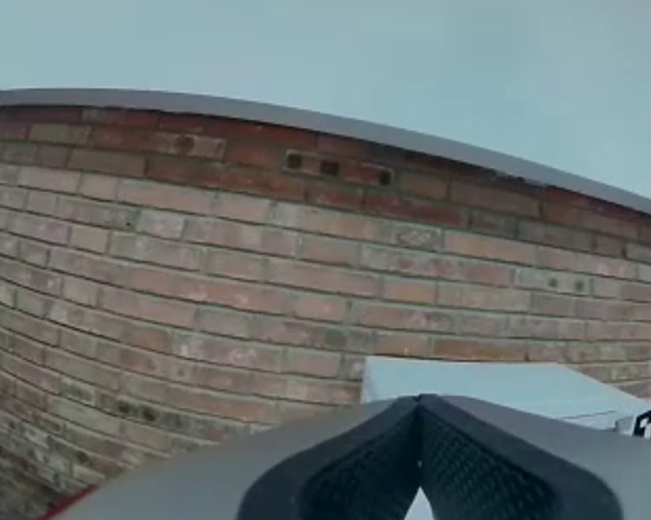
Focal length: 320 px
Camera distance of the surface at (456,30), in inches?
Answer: 20.7in.
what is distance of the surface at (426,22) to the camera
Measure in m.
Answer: 0.527m.
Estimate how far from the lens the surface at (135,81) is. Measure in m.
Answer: 0.547m.
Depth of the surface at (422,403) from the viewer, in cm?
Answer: 10.0cm.
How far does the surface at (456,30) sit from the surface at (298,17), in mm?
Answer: 320mm.
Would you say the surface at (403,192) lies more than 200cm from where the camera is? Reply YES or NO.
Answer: NO.
